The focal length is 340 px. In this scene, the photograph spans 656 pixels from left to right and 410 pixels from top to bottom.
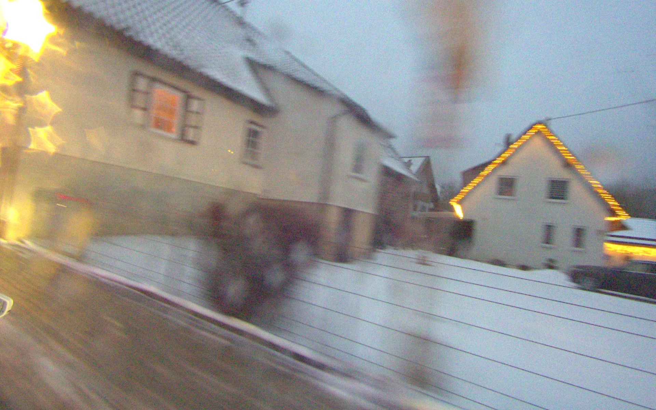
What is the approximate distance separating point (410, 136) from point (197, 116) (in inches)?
340

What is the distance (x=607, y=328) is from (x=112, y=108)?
11.0 m

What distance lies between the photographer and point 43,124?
6890 mm

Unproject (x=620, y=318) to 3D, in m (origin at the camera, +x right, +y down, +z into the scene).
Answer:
(5.79, 2.00, 6.72)

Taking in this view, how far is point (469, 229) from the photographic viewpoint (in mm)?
19724

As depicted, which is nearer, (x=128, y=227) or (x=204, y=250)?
(x=204, y=250)

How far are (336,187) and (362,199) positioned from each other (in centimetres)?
172

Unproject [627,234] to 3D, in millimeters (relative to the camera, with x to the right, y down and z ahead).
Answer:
(20943, 1386, 23711)

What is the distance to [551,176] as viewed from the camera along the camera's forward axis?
2038cm

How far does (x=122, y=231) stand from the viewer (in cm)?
824

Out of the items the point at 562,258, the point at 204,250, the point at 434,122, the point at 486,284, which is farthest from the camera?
the point at 562,258

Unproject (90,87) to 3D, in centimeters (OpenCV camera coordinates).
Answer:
(-531, -271, 747)

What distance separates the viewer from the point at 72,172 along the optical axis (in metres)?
7.34

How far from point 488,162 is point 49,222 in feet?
79.9

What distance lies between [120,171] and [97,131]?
952mm

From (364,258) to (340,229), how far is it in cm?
197

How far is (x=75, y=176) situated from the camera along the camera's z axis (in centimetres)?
740

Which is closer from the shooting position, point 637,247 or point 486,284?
point 486,284

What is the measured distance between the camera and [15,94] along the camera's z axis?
273 inches

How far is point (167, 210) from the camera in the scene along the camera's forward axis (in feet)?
30.1

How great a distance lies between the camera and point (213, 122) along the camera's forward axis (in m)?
10.1

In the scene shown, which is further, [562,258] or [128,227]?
[562,258]

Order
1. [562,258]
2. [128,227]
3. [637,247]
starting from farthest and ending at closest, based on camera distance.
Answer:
1. [637,247]
2. [562,258]
3. [128,227]
